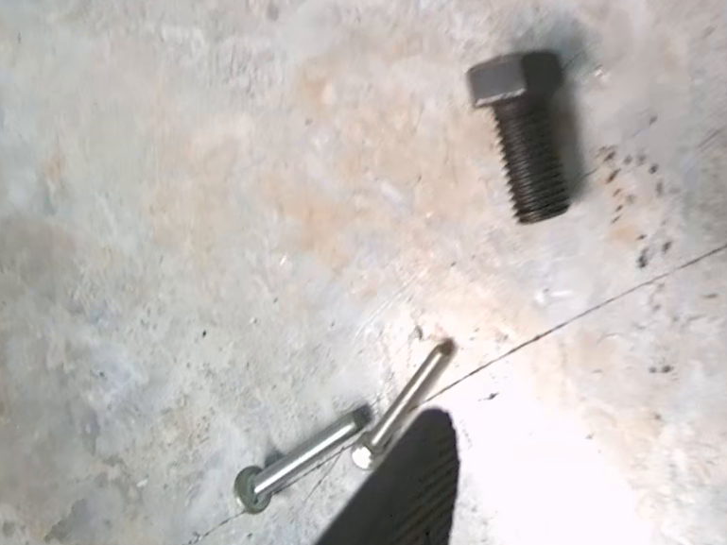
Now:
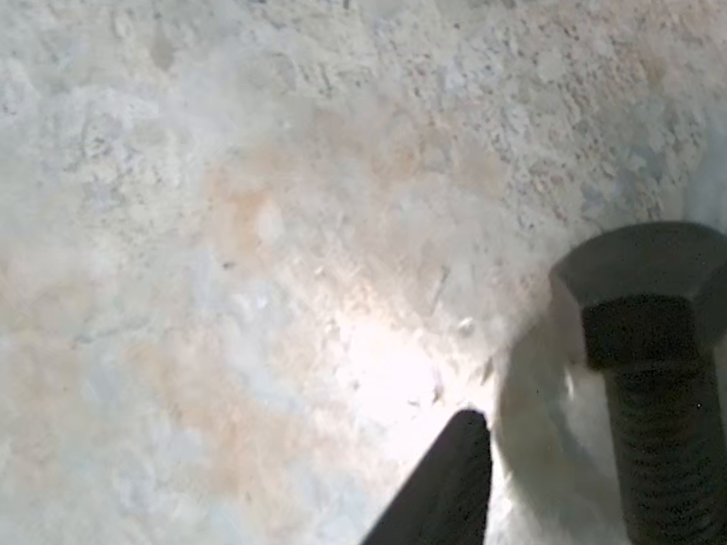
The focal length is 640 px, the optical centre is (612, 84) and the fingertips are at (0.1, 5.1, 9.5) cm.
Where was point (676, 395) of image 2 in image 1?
[521, 116]
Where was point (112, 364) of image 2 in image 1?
[245, 186]
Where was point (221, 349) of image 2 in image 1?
[304, 168]
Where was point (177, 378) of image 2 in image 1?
[280, 188]
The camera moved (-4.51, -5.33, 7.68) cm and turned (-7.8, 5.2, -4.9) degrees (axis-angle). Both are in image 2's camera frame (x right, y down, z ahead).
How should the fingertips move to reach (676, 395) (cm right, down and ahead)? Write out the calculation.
Match in image 1: (521, 116)
Lens distortion: small
Without the rotation = (521, 116) rotated by (7.8, -5.2, 4.9) degrees = (462, 18)
Parallax in y = 18 - 395 = -377 px
Pixels from centre = 18 - 84 = -66 px
Depth = (focal length * move down - pixels from centre * move ahead) / parallax = (640 * (-5.33) - (-66) * 7.68) / (-377) = (-3411.2 - (-506.88)) / (-377) = -2904.32 / (-377) = 7.7 cm
Right of the camera ~ 0.8 cm
Down from the camera ~ 3.5 cm
Offset = (right, down, depth) - fingertips = (0.8, 3.5, 7.7) - (0.1, 5.1, 9.5) = (0.7, -1.6, -1.8) cm
Between the fingers? no
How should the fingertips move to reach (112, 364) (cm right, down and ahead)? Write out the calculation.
Match in image 1: (245, 186)
Lens distortion: small
Without the rotation = (245, 186) rotated by (7.8, -5.2, 4.9) degrees = (163, 66)
Parallax in y = 66 - 364 = -298 px
Pixels from centre = 66 - 84 = -18 px
Depth = (focal length * move down - pixels from centre * move ahead) / parallax = (640 * (-5.33) - (-18) * 7.68) / (-298) = (-3411.2 - (-138.24)) / (-298) = -3272.96 / (-298) = 11.0 cm
Right of the camera ~ -8.7 cm
Down from the camera ~ 4.5 cm
Offset = (right, down, depth) - fingertips = (-8.7, 4.5, 11.0) - (0.1, 5.1, 9.5) = (-8.8, -0.6, 1.5) cm
Between the fingers? no
